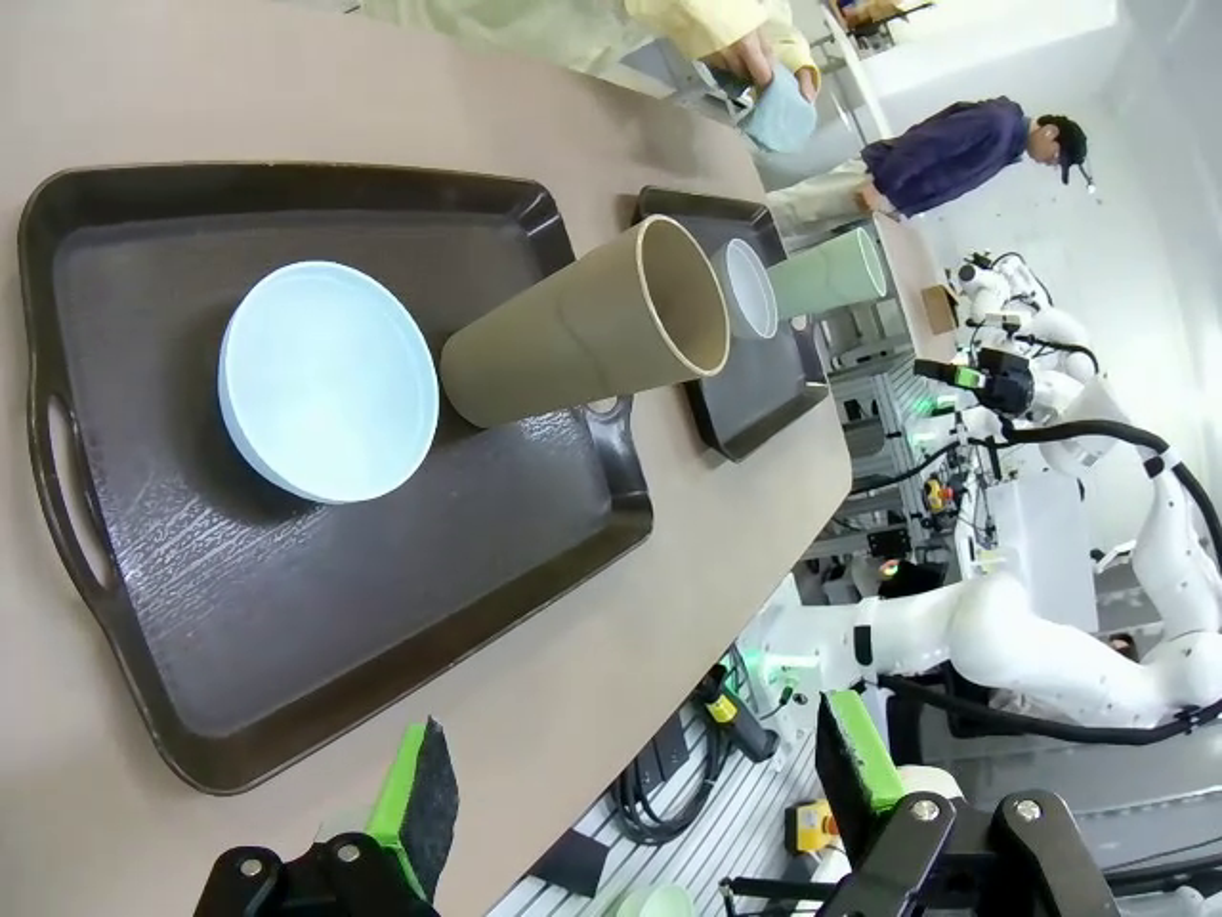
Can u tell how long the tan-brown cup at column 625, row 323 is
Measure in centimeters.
17 centimeters
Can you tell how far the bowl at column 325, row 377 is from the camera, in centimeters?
31 centimeters
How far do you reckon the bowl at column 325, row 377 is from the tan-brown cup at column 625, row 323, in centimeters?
15 centimeters
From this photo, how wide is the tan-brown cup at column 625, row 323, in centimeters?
7 centimeters
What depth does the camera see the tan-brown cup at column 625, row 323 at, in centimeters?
32 centimeters
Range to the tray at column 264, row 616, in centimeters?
30 centimeters
